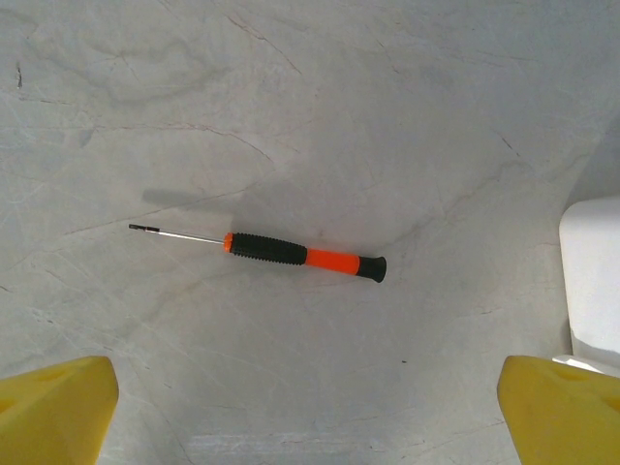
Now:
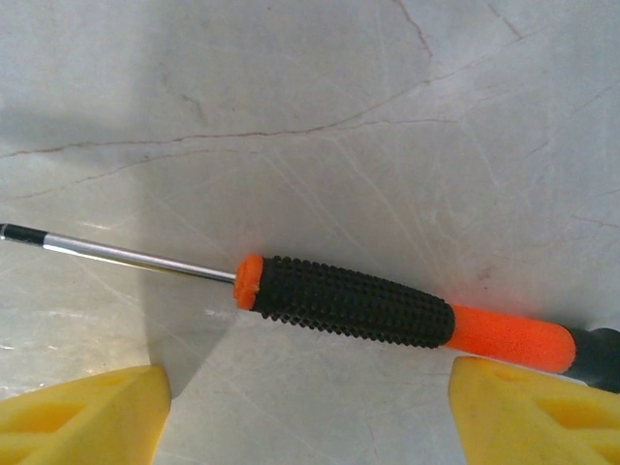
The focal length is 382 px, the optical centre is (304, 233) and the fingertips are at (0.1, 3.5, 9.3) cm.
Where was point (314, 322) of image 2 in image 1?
[253, 255]
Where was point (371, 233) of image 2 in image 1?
[270, 224]
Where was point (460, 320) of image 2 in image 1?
[310, 253]
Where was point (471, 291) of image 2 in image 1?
[317, 241]
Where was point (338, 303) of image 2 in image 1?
[260, 248]
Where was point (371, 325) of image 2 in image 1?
[275, 256]
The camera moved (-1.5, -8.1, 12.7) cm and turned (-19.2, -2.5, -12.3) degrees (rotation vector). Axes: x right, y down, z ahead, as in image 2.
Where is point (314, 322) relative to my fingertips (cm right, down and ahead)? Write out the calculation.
Match in image 1: (253, 255)
Lens distortion: small
Without the rotation = (253, 255) rotated by (19.2, 2.5, 12.3) degrees = (279, 115)
Parallax in y = 115 - 322 = -207 px
Pixels from centre = 115 - 233 = -118 px
Depth = (focal length * move down - pixels from centre * move ahead) / parallax = (382 * (-8.1) - (-118) * 12.7) / (-207) = (-3094.2 - (-1498.6)) / (-207) = -1595.6 / (-207) = 7.7 cm
Right of the camera = (x - centre x) * depth / focal length = (314 - 304) * 7.7 / 382 = 0.2 cm
Down from the camera = (y - centre y) * depth / focal length = (322 - 233) * 7.7 / 382 = 1.8 cm
Offset = (right, down, depth) - fingertips = (0.2, 1.8, 7.7) - (0.1, 3.5, 9.3) = (0.1, -1.7, -1.6) cm
Is that point where the fingertips would close? no
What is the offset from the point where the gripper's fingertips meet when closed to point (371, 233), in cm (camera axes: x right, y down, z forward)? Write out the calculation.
Match in image 1: (270, 224)
Lens distortion: small
Without the rotation = (270, 224) rotated by (19.2, 2.5, 12.3) degrees = (302, 85)
Parallax in y = 85 - 233 = -148 px
Pixels from centre = 85 - 233 = -148 px
Depth = (focal length * move down - pixels from centre * move ahead) / parallax = (382 * (-8.1) - (-148) * 12.7) / (-148) = (-3094.2 - (-1879.6)) / (-148) = -1214.6 / (-148) = 8.2 cm
Right of the camera = (x - centre x) * depth / focal length = (371 - 304) * 8.2 / 382 = 1.4 cm
Down from the camera = (y - centre y) * depth / focal length = (233 - 233) * 8.2 / 382 = 0.0 cm
Offset = (right, down, depth) - fingertips = (1.4, 0.0, 8.2) - (0.1, 3.5, 9.3) = (1.3, -3.5, -1.1) cm
Is that point where the fingertips would close? no
